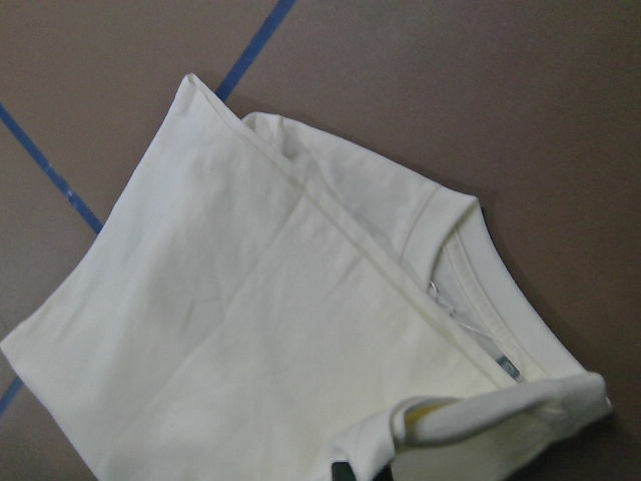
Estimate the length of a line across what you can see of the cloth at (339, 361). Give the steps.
Real size ≈ 34.2 cm
Opposite edges: (89, 249), (538, 451)
Size in pixels = √((538 - 89)² + (451 - 249)²) = 492 px
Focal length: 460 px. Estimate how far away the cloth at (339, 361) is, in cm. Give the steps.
Distance = focal length · real size / size in pixels = 460 · 34.2 / 492 = 32.0 cm
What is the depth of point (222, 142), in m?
0.314
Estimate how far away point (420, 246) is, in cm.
27.5
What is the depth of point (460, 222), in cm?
26.6
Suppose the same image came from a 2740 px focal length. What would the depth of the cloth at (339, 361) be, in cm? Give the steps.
Distance = focal length · real size / size in pixels = 2740 · 34.2 / 492 = 190.5 cm
